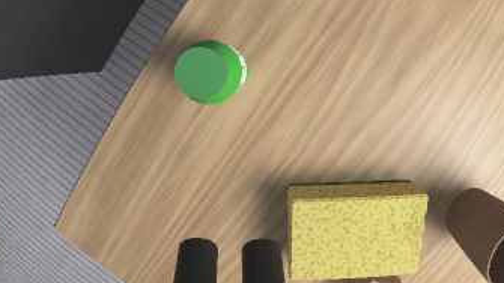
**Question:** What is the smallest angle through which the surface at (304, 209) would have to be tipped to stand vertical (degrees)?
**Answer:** 89

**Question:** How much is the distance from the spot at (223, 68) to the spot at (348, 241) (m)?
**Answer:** 0.17

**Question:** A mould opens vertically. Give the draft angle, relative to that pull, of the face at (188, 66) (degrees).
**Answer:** 90

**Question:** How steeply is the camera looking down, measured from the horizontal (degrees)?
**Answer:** 78

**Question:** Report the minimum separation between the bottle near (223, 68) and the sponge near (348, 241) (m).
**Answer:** 0.09

